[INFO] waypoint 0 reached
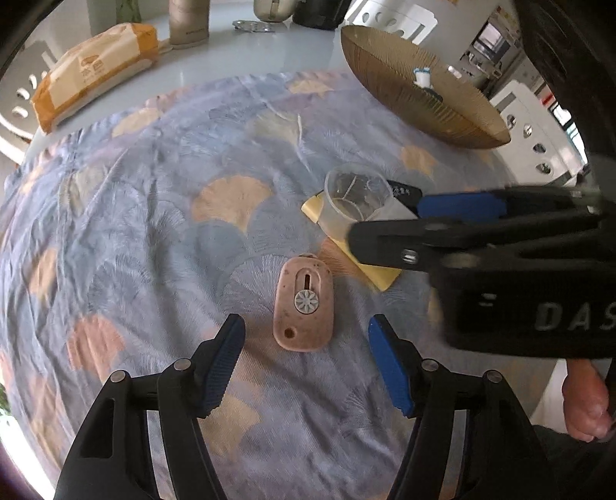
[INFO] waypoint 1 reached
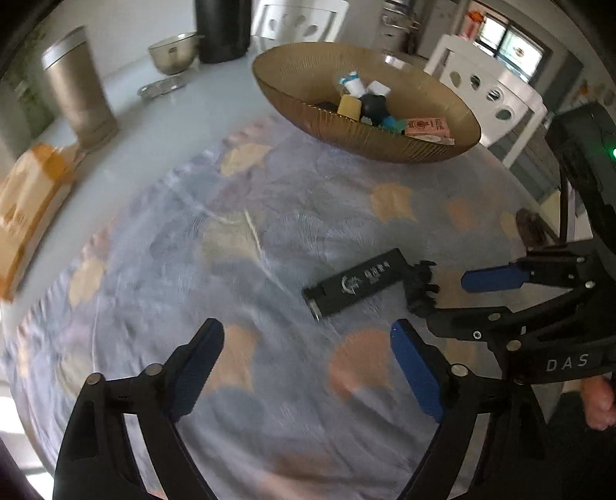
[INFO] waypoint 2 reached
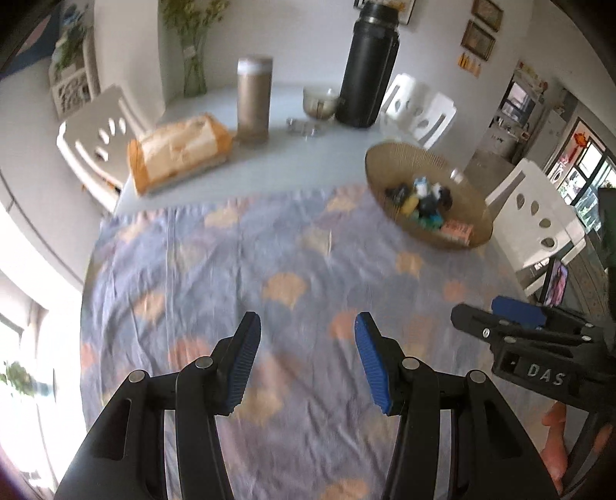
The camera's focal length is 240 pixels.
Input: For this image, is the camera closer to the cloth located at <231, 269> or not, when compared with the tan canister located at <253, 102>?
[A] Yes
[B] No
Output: A
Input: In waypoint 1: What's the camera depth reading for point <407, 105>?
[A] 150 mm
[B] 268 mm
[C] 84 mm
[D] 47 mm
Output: B
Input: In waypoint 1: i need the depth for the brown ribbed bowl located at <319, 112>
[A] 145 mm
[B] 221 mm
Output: A
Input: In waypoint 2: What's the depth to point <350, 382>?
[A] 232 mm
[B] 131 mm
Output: A
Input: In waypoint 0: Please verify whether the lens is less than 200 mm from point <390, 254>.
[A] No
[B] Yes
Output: B
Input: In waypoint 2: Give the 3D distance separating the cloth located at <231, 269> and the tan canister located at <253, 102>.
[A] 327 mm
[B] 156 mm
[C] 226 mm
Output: A
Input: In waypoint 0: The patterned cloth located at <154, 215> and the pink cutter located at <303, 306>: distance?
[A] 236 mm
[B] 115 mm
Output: B
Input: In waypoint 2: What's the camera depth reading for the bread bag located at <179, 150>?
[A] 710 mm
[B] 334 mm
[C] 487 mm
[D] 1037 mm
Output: B
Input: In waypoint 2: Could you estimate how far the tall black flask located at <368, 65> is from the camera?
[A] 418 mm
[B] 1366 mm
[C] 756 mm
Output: A
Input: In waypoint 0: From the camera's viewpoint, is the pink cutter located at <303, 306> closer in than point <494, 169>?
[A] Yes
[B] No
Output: A
